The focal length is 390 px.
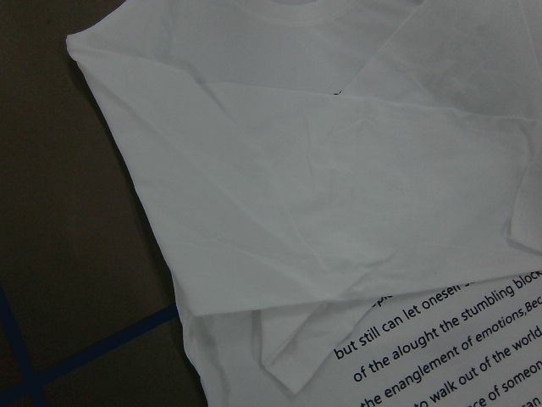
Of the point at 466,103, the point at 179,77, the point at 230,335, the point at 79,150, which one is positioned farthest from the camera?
the point at 466,103

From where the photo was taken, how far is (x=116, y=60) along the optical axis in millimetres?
357

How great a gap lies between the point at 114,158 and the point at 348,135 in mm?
209

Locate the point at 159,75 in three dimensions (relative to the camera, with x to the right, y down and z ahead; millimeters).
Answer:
(-102, -119, 359)

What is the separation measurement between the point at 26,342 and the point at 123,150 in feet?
0.548

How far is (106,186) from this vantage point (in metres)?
0.330

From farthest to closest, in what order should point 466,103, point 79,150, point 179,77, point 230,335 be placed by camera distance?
point 466,103 > point 179,77 > point 79,150 > point 230,335

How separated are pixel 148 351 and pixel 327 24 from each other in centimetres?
34.3

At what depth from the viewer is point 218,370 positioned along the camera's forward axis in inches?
11.93

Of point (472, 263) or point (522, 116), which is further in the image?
point (522, 116)

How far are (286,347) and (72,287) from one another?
0.571 feet

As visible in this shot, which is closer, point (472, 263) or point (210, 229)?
point (210, 229)

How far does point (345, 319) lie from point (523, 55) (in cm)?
33.8

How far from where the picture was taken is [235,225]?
32.9cm

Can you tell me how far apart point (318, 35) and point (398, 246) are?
0.719ft

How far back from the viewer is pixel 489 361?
332 mm

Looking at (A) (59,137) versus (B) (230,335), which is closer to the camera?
(B) (230,335)

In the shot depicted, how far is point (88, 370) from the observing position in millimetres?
296

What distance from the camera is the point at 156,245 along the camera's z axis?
0.323 metres

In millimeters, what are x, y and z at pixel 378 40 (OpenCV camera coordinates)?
(108, -167, 397)

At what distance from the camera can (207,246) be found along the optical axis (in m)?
0.318

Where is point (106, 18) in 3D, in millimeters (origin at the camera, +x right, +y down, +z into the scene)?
(-154, -175, 367)

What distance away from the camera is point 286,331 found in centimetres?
31.0
